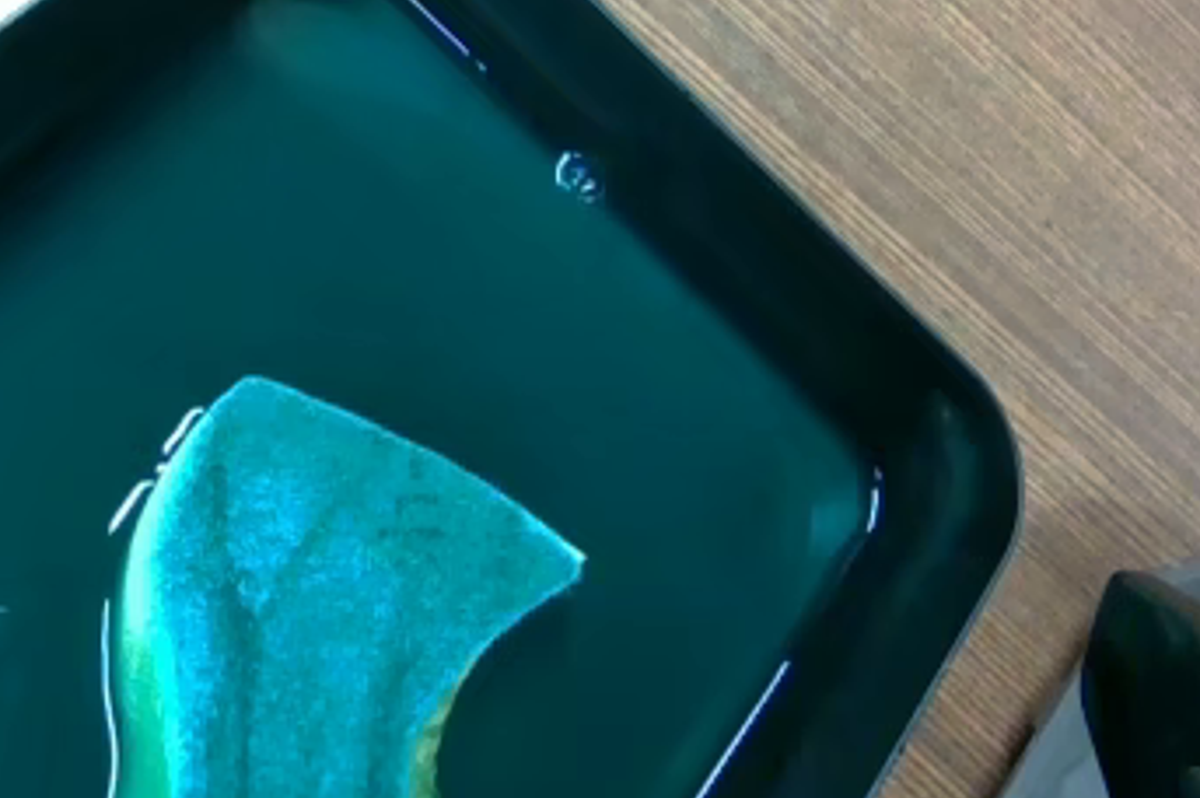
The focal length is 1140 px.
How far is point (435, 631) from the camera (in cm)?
17.7
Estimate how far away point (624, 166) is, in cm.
23.2
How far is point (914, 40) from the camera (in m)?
0.291
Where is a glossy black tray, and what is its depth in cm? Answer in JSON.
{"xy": [316, 159], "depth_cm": 22.6}
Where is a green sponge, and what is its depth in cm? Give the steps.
Pixel: (337, 565)
Edges: (121, 589), (437, 739)
Size in the image = √((437 − 121)² + (739 − 589)²) = 350 px
True size ≈ 5.4 cm
Depth = focal length × true size / size in the image = 1140 × 5.4 / 350 = 17.6 cm
